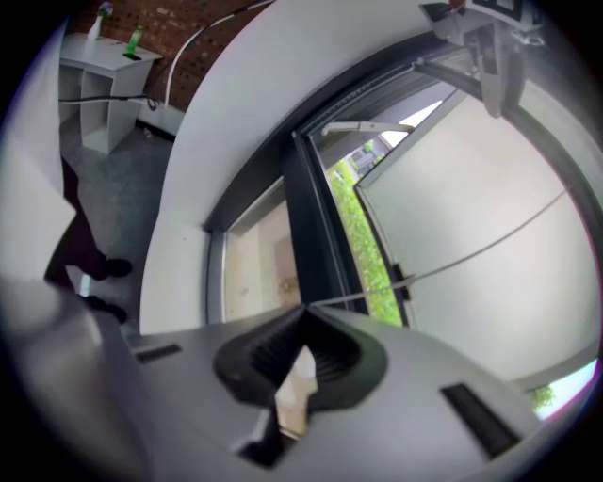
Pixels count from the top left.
Which has more distance from the camera: the point at (306, 236) or the point at (360, 125)? Answer in a sentence.
The point at (360, 125) lies farther out.
Estimate the camera's range to the point at (346, 293). In metres, please. Tell me briefly.
About 0.171 metres from the camera.
what is distance of the point at (187, 292) to the camera
In metres, please. Tell me briefly.
Close to 0.520 metres.
The point at (202, 200) vs the point at (338, 120): is the first one farther from the camera? Return a boolean.
true
How far does the point at (382, 190) lie from the point of view of this shot, in metres? Answer in a sentence.
The camera is 0.478 metres from the point at (382, 190).
What is the true 3D distance from the point at (306, 236) to the point at (346, 293), in metres? Tell me briefly.
Around 0.111 metres.
how far the point at (187, 292) from the point at (338, 120)
In metres, please. Answer in a sentence.
The distance is about 0.880 metres.
